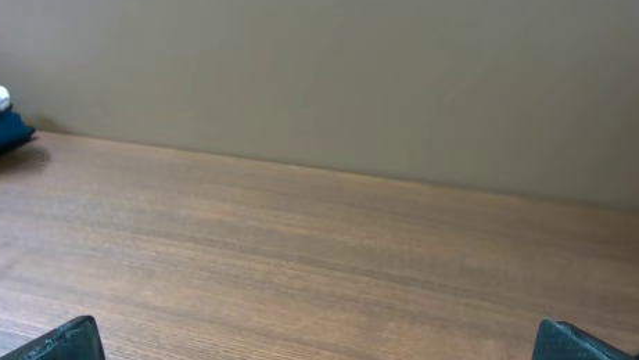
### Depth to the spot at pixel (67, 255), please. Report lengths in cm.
43.8 cm

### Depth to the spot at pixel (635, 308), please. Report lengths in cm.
39.9 cm

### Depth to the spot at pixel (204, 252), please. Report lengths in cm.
45.4 cm

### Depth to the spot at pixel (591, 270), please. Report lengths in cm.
45.0 cm

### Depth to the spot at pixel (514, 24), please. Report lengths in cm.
51.9 cm

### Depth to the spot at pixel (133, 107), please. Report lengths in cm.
68.9 cm

